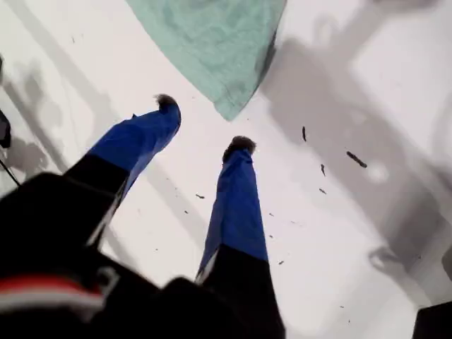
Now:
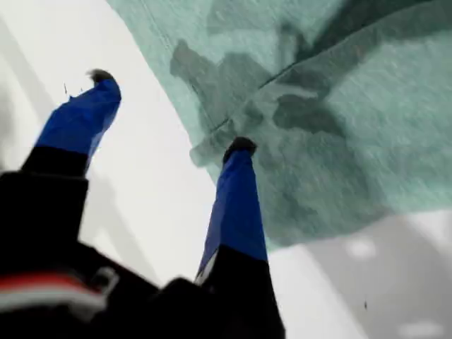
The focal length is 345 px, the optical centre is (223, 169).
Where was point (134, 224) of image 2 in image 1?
[126, 108]
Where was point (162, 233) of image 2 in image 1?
[143, 104]
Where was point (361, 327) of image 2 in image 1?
[261, 95]
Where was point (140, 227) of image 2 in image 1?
[130, 109]
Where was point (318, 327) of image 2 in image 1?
[241, 114]
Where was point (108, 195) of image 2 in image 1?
[107, 93]
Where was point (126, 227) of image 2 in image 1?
[121, 115]
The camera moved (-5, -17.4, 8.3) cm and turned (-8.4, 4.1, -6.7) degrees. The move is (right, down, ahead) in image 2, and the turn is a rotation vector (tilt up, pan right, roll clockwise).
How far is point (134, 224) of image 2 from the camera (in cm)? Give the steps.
Same point in image 1: (126, 108)
Lens distortion: small
Corrected for the turn = (126, 108) rotated by (8.4, -4.1, 6.7) degrees = (106, 39)
Parallax in y = 39 - 224 = -185 px
Pixels from centre = 39 - 169 = -130 px
Depth = (focal length * move down - pixels from centre * move ahead) / parallax = (345 * (-17.4) - (-130) * 8.3) / (-185) = (-6003 - (-1079)) / (-185) = -4924 / (-185) = 26.6 cm
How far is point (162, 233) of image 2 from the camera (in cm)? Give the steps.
Same point in image 1: (143, 104)
Lens distortion: small
Corrected for the turn = (143, 104) rotated by (8.4, -4.1, 6.7) degrees = (124, 37)
Parallax in y = 37 - 233 = -196 px
Pixels from centre = 37 - 169 = -132 px
Depth = (focal length * move down - pixels from centre * move ahead) / parallax = (345 * (-17.4) - (-132) * 8.3) / (-196) = (-6003 - (-1095.6)) / (-196) = -4907.4 / (-196) = 25.0 cm
